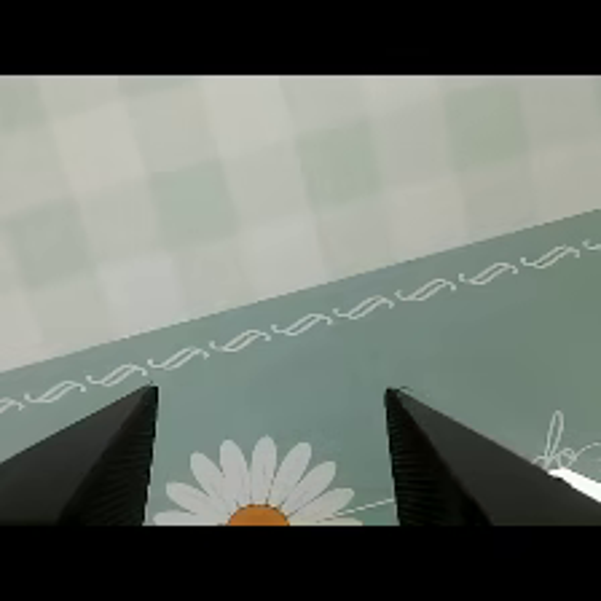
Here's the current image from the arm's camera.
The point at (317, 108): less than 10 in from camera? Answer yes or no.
No
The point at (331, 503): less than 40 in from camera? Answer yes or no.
Yes
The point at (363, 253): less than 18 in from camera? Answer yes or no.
Yes
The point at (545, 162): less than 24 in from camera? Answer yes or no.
Yes
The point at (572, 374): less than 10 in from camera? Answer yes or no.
No
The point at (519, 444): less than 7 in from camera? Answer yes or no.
No
